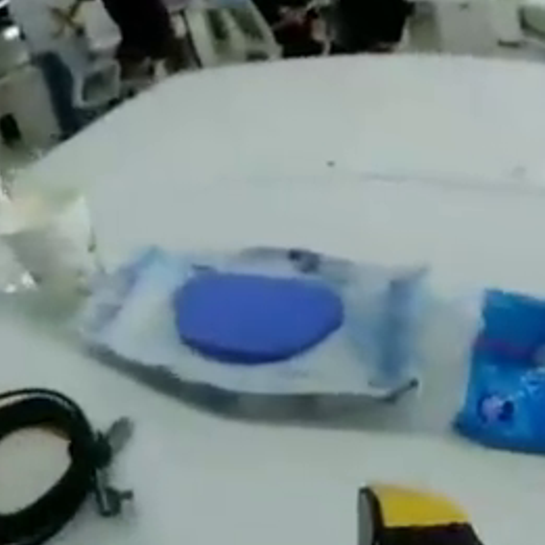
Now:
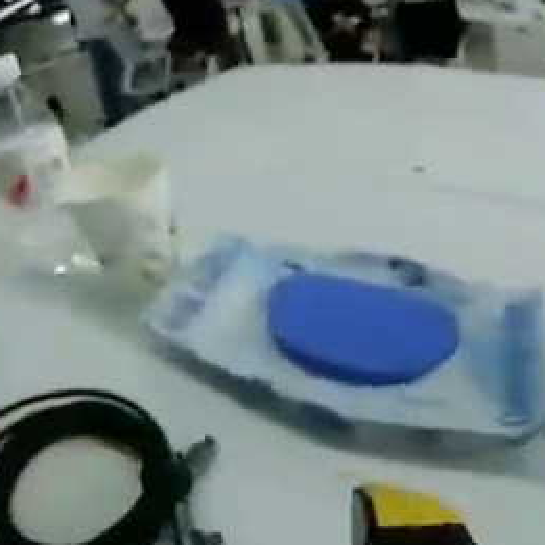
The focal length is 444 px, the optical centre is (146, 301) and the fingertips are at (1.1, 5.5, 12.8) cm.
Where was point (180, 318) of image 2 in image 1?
[100, 322]
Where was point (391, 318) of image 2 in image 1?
[281, 304]
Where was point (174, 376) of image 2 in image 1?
[100, 370]
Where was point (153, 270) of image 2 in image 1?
[81, 283]
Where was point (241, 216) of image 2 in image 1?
[162, 226]
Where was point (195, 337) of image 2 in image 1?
[113, 337]
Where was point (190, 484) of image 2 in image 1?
[109, 456]
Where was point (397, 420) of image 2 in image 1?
[276, 390]
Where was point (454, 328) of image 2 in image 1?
[338, 307]
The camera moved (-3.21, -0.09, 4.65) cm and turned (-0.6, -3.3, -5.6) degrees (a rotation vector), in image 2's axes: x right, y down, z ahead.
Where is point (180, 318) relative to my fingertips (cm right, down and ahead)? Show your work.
Same point in image 1: (100, 322)
Lens distortion: small
Corrected for the turn = (100, 322) rotated by (0.6, 3.3, 5.6) degrees = (124, 314)
Shift in x = 124 - 180 = -56 px
Pixels from centre = 124 - 146 = -22 px
Depth = (focal length * move right - pixels from centre * move ahead) / shift = (444 * (-3.21) - (-22) * 4.65) / (-56) = (-1425.24 - (-102.3)) / (-56) = -1322.94 / (-56) = 23.6 cm
Right of the camera = (x - centre x) * depth / focal length = (180 - 146) * 23.6 / 444 = 1.8 cm
Down from the camera = (y - centre y) * depth / focal length = (318 - 301) * 23.6 / 444 = 0.9 cm
Offset = (right, down, depth) - fingertips = (1.8, 0.9, 23.6) - (1.1, 5.5, 12.8) = (0.7, -4.6, 10.8) cm
Is that point where the fingertips would close? no
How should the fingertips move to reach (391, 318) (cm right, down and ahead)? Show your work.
Same point in image 1: (281, 304)
Lens distortion: too large to triangulate
Depth by eye ≈ 20.2 cm
Right of the camera ≈ 12.5 cm
Down from the camera ≈ 0.9 cm
Offset = (right, down, depth) - fingertips = (12.5, 0.9, 20.2) - (1.1, 5.5, 12.8) = (11.4, -4.6, 7.4) cm
Is that point where the fingertips would close? no
